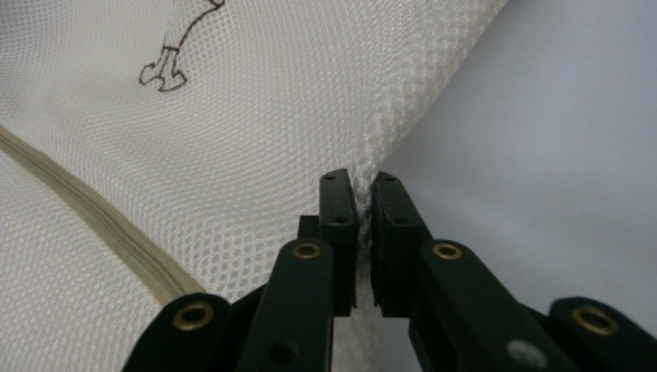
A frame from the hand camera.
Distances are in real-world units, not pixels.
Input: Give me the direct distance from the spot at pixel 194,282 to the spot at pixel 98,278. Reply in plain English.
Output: A string stretched from the spot at pixel 194,282 to the spot at pixel 98,278 would measure 5.5 centimetres.
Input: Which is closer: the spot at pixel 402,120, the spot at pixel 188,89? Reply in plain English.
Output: Comparing how far the spot at pixel 402,120 and the spot at pixel 188,89 are from the camera, the nearer is the spot at pixel 402,120.
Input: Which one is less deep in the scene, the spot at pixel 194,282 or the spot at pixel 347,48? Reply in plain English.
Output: Weighing the spot at pixel 194,282 against the spot at pixel 347,48 for camera distance, the nearer is the spot at pixel 194,282.
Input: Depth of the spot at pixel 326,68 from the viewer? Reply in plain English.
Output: As far as I can tell, the spot at pixel 326,68 is 16.0 centimetres from the camera.
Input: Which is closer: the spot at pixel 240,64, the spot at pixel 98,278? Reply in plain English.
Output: Depth-wise, of the spot at pixel 240,64 and the spot at pixel 98,278, the nearer is the spot at pixel 98,278.
